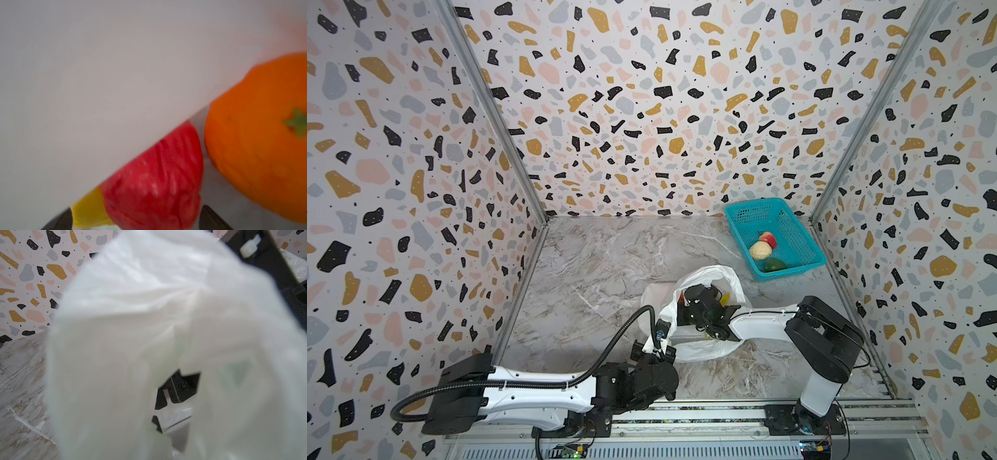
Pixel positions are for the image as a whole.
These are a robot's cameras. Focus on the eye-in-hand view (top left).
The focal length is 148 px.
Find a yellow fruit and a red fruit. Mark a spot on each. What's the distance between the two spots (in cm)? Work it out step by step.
Yellow fruit: pixel (88, 211), depth ≈ 11.0 cm
Red fruit: pixel (156, 188), depth ≈ 6.8 cm
Gap across the image ≈ 5.5 cm
Depth gap = 11.0 - 6.8 = 4.2 cm
Straight-line distance = √(gap across the image² + depth gap²) = √(5.5² + 4.2²) = 6.9 cm
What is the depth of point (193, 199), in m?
0.072
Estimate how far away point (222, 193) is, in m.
0.104
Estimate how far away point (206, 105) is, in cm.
12.1
